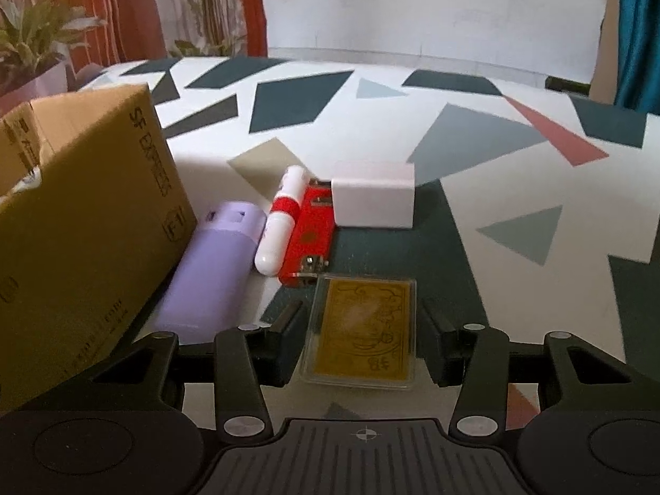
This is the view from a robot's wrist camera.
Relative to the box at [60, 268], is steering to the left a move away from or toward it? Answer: toward
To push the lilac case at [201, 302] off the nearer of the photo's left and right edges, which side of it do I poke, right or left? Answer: right
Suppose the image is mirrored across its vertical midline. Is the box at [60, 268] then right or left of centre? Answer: right
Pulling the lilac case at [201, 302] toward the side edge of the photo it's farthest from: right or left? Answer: right
